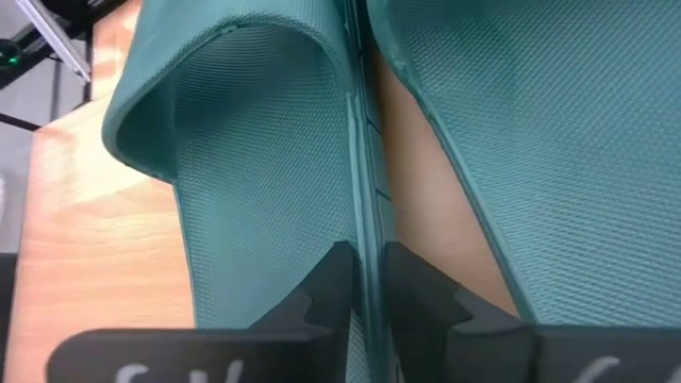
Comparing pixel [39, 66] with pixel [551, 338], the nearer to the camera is pixel [551, 338].
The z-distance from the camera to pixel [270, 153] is 0.134 m.
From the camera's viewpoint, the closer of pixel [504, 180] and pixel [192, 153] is pixel [504, 180].
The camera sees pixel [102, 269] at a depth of 0.203 m.
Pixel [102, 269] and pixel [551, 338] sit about 0.236 m from each other.
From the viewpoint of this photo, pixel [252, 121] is 0.140 m away.
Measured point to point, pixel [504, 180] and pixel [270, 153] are 0.083 m apart.
